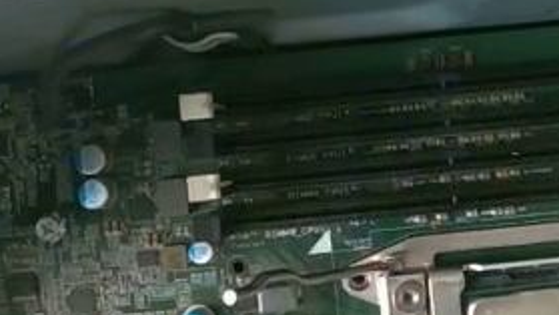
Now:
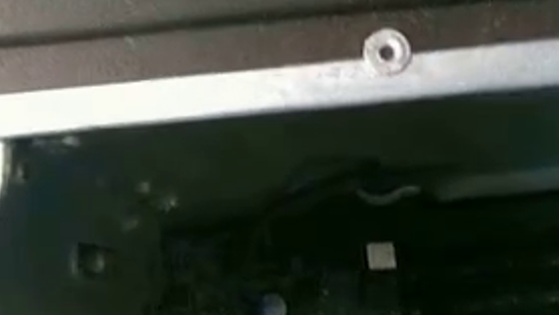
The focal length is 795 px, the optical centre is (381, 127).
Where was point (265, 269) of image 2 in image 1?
[88, 118]
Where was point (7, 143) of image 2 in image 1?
out of view
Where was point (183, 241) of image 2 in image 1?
out of view
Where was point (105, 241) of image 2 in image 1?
out of view
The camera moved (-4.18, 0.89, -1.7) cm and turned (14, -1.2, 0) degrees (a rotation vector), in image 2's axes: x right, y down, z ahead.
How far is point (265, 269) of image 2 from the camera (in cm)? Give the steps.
Same point in image 1: (88, 118)
Lens distortion: small
Without the rotation = (88, 118) rotated by (-14, 1.2, 0) degrees = (99, 315)
Disparity in x = 99 - 265 = -166 px
Pixels from centre = 99 - 381 = -282 px
Depth = (focal length * move right - pixels from centre * move ahead) / disparity = (795 * (-4.18) - (-282) * (-1.7)) / (-166) = (-3323.1 - 479.4) / (-166) = -3802.5 / (-166) = 22.9 cm
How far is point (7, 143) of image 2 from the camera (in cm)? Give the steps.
Same point in image 1: out of view, so can't triangulate
Depth ~ 8.6 cm
